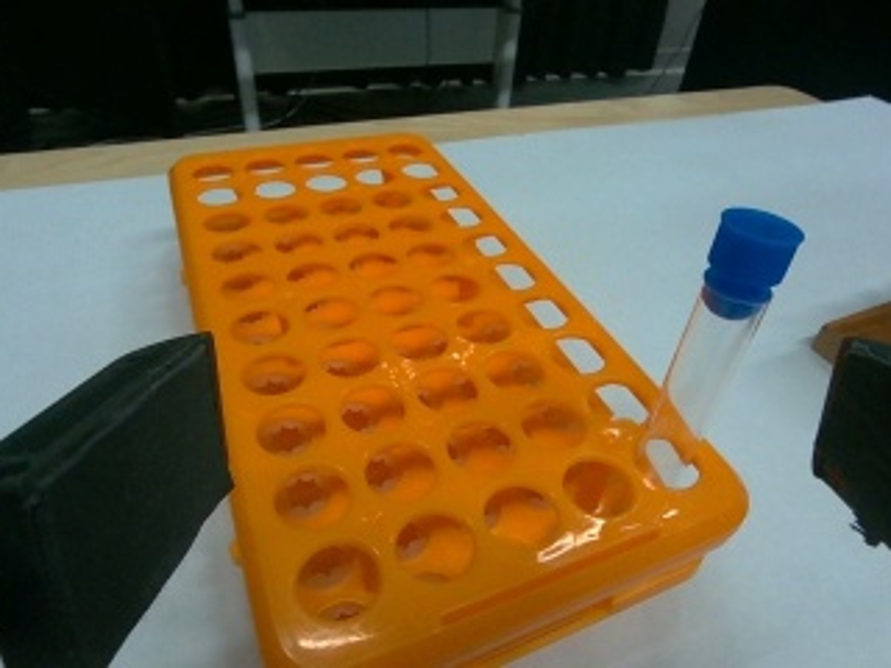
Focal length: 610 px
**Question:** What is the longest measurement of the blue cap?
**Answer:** 23mm

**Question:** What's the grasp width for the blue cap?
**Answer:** 14mm

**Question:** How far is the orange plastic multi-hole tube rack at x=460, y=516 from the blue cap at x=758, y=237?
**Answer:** 90mm

